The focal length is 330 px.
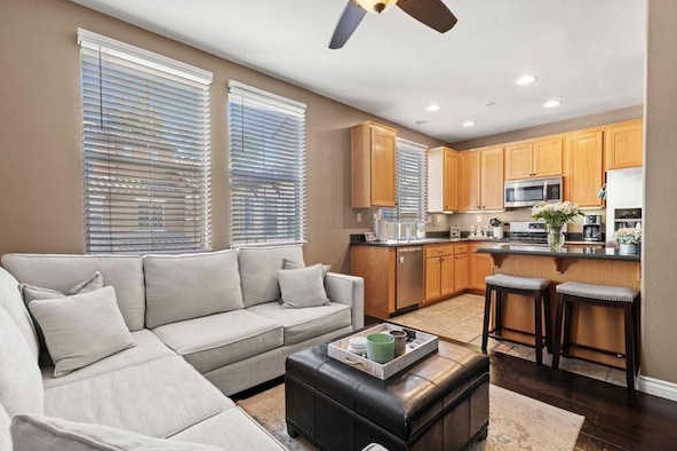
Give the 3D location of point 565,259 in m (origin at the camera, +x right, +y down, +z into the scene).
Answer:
(1.94, 0.29, 2.78)

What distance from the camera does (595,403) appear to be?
206 centimetres

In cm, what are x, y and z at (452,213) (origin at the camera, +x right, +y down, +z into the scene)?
(220, -23, 630)

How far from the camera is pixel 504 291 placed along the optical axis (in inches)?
111

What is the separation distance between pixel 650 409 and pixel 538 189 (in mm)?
3587

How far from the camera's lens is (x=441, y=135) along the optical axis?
5861 millimetres

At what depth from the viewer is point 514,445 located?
5.55 feet

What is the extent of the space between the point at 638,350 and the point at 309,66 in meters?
3.64

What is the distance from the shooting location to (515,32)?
268 centimetres

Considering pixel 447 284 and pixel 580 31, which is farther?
pixel 447 284

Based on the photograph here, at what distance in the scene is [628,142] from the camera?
4.18m

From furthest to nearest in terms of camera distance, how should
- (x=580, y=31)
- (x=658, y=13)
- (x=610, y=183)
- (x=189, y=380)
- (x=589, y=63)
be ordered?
(x=610, y=183) → (x=589, y=63) → (x=580, y=31) → (x=658, y=13) → (x=189, y=380)

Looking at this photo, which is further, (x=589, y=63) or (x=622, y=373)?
(x=589, y=63)

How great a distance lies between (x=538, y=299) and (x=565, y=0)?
7.22 ft

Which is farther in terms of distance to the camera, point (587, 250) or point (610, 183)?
point (610, 183)

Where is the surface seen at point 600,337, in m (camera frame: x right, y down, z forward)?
(2.11, 0.90, 2.60)

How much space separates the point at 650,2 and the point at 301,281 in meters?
3.19

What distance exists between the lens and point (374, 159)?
4230 mm

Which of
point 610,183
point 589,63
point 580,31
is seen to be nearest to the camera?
point 580,31

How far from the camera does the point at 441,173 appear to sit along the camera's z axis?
5.62 metres

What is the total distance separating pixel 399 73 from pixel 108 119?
2.68m

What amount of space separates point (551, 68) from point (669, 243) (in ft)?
6.71

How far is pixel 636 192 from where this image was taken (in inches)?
154
